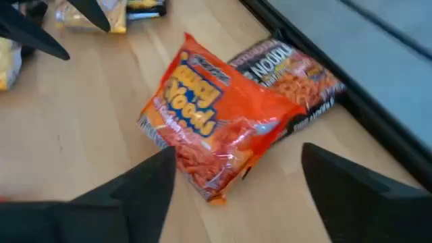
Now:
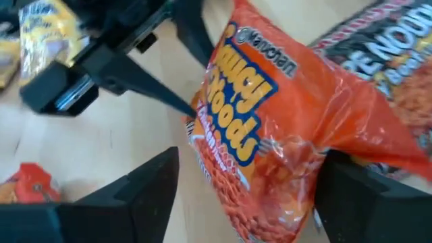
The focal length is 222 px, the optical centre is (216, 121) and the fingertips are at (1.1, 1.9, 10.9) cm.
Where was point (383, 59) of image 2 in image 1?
[259, 77]
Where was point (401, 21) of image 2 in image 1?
[268, 56]
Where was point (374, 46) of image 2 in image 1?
[255, 69]
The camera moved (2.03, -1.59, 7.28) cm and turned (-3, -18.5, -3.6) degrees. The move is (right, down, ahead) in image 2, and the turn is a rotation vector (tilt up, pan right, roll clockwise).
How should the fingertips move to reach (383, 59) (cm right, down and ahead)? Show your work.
Match in image 1: (259, 77)
Lens distortion: small
With the camera's turn undone = (259, 77) rotated by (3, 18.5, 3.6) degrees = (346, 64)
Shift in x = 346 - 383 = -37 px
Pixels from centre = 346 - 216 = 130 px
Depth = (focal length * move right - pixels from centre * move ahead) / shift = (222 * 2.03 - 130 * 7.28) / (-37) = (450.66 - 946.4) / (-37) = -495.74 / (-37) = 13.4 cm
Right of the camera: about 10.3 cm
Down from the camera: about -3.8 cm
From the fingertips = (right, down, depth) - fingertips = (10.3, -3.8, 13.4) - (1.1, 1.9, 10.9) = (9.2, -5.7, 2.5) cm
If I closed now, would that point be between the fingertips? no
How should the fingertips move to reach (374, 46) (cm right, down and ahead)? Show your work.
Match in image 1: (255, 69)
Lens distortion: small, but the shift is too small to rely on once the turn is undone
Depth: about 13.2 cm
Right of the camera = (x - centre x) * depth / focal length = (374 - 216) * 13.2 / 222 = 9.4 cm
Down from the camera = (y - centre y) * depth / focal length = (46 - 121) * 13.2 / 222 = -4.5 cm
From the fingertips = (right, down, depth) - fingertips = (9.4, -4.5, 13.2) - (1.1, 1.9, 10.9) = (8.3, -6.4, 2.3) cm
If I closed now, would that point be between the fingertips? no
